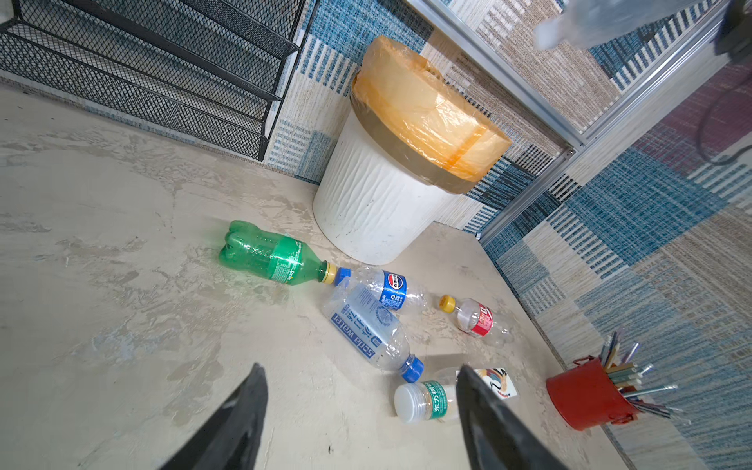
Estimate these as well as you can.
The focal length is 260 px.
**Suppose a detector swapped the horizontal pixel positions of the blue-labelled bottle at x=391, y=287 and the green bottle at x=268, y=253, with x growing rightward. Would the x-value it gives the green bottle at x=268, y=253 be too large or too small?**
too large

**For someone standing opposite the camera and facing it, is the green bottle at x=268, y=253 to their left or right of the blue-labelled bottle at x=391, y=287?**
right

